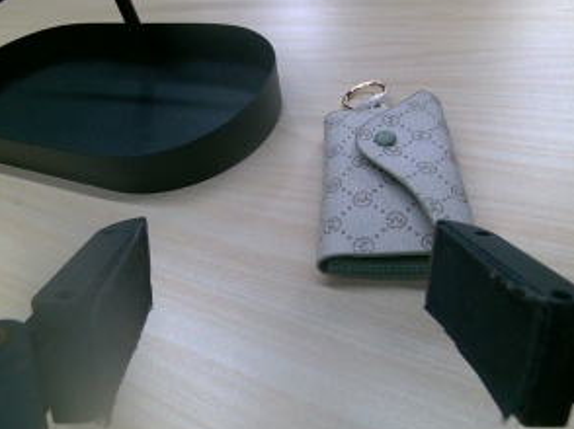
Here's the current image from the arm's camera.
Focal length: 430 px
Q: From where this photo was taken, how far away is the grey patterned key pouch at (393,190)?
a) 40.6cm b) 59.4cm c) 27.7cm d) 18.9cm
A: d
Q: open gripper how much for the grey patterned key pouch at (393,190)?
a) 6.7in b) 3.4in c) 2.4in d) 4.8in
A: c
